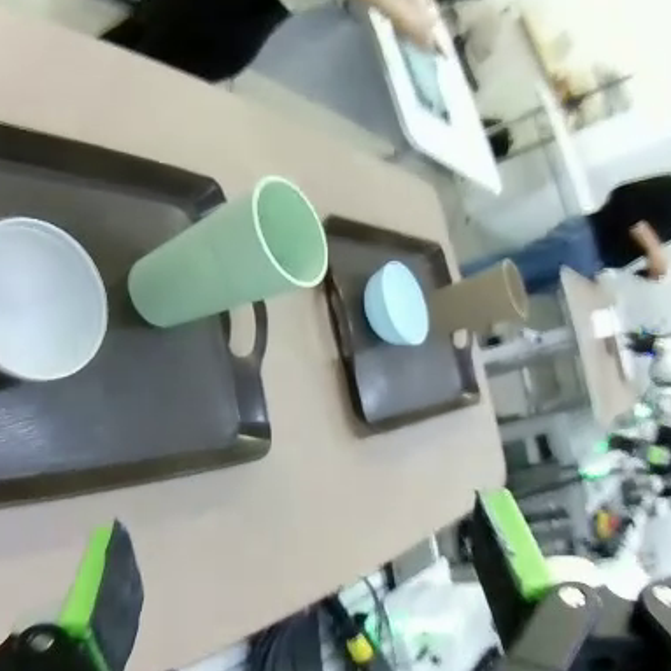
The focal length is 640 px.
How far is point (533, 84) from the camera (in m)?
4.84
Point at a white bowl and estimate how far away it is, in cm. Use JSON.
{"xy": [28, 288], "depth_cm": 46.8}
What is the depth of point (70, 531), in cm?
46.7
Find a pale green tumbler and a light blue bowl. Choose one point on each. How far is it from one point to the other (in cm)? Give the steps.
Pale green tumbler: pixel (258, 249), depth ≈ 46.6 cm
Light blue bowl: pixel (395, 293), depth ≈ 87.6 cm
Offset in the image plane ≈ 19.3 cm
Depth offset = 87.6 − 46.6 = 41.0 cm
Distance = √(offset in the image plane² + depth offset²) = √(19.3² + 41.0²) = 45.3 cm
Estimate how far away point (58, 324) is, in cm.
47.3
